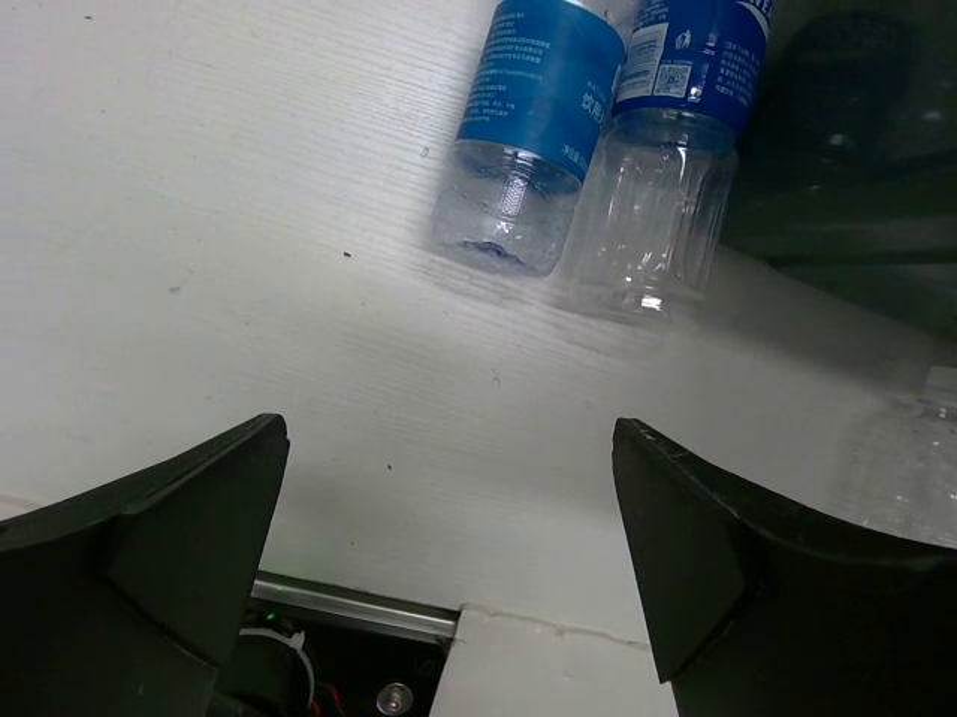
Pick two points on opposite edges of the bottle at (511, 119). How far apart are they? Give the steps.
Actual span: about 5.9 cm
Opposite edges: (467, 105), (594, 146)
Span in the image = sqrt((594 - 467)^2 + (146 - 105)^2) = 133 px
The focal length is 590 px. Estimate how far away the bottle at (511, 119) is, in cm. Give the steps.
Distance from the camera = focal length * actual span / span in the image = 590 * 5.9 / 133 = 26.2 cm
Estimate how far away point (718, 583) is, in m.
0.088
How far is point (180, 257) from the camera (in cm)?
28.8
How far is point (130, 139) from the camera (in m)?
0.278
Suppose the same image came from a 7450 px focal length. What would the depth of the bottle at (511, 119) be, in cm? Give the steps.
Distance from the camera = focal length * actual span / span in the image = 7450 * 5.9 / 133 = 330.5 cm
